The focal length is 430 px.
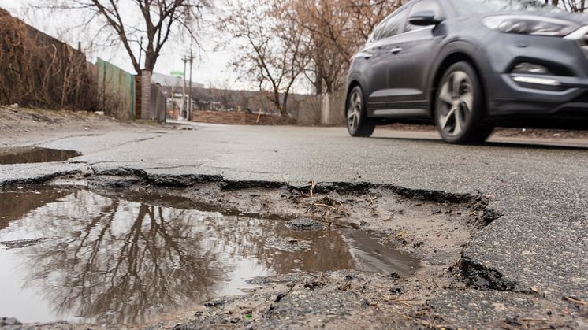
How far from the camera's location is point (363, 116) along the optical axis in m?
6.53

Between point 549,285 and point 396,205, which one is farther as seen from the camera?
point 396,205

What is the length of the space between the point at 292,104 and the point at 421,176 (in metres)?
26.3

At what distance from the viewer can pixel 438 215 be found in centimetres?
209

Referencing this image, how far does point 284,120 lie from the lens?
27703 mm

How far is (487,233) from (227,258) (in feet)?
3.13

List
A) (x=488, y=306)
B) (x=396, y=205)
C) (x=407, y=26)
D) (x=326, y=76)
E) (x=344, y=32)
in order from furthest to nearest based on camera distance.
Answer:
(x=326, y=76)
(x=344, y=32)
(x=407, y=26)
(x=396, y=205)
(x=488, y=306)

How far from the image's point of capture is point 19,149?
4.55m

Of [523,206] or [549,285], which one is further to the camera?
[523,206]

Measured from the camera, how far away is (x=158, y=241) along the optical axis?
65.4 inches

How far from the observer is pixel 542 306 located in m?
1.04

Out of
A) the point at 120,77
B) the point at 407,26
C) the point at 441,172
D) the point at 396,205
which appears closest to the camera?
the point at 396,205

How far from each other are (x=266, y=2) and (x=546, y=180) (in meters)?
24.5

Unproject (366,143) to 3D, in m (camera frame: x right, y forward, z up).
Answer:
(0.91, 5.33, 0.27)

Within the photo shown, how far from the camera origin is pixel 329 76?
80.6 feet

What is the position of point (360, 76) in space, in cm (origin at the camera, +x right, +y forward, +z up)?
(98, 629, 131)

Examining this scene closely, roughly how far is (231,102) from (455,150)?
1508 inches

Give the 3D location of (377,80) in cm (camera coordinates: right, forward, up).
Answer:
(114, 587, 116)

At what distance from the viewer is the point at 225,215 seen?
6.98 ft

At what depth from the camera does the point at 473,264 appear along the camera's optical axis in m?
1.33

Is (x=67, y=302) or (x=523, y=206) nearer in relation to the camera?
(x=67, y=302)

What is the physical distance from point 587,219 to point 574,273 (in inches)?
24.2

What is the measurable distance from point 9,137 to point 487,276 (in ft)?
21.1
